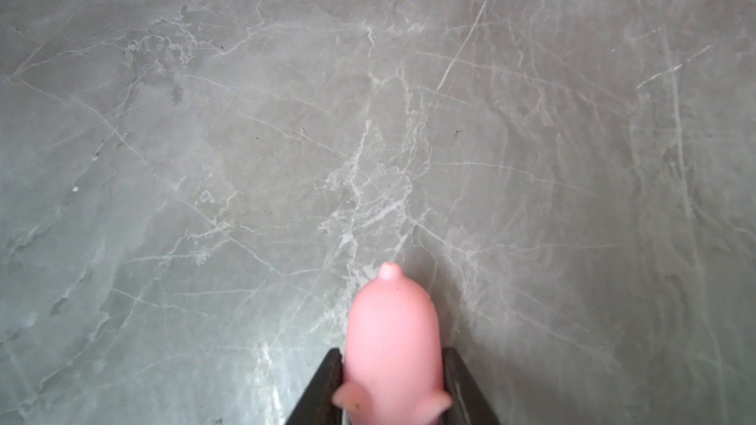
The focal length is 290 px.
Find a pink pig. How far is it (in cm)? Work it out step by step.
Location: (391, 396)
Opposite edges: (345, 354), (442, 374)
Apparent size = √((442 - 345)² + (374 - 354)²) = 99 px
True size ≈ 2.8 cm
Depth = focal length · true size / apparent size = 290 · 2.8 / 99 = 8.2 cm
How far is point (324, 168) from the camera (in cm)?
13.2
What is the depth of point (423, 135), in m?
0.13
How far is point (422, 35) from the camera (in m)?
0.15
